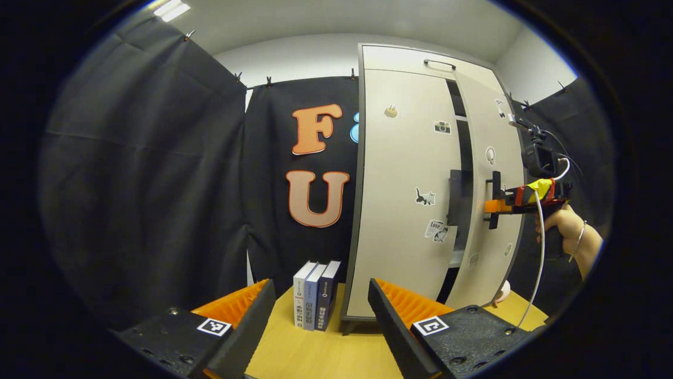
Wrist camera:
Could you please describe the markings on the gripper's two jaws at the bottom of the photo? Each jaw carries a square black-and-white marker tag.
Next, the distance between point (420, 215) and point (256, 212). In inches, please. That's roughly 40.1 inches.
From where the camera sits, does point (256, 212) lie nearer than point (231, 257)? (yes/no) No.
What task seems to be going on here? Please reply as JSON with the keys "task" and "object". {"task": "opening or closing a door", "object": "cabinet"}
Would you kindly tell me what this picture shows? A wide-angle gripper view shows a pale cabinet and some books on a yellow surface in front of black curtains, with a person's hand holding another gripper device at the right.
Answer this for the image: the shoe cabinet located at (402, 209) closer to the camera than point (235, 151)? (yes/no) Yes.
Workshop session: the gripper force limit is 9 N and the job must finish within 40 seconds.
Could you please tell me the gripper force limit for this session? 9 N
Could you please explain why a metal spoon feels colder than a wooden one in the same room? Metal conducts heat away from your hand faster than wood does.
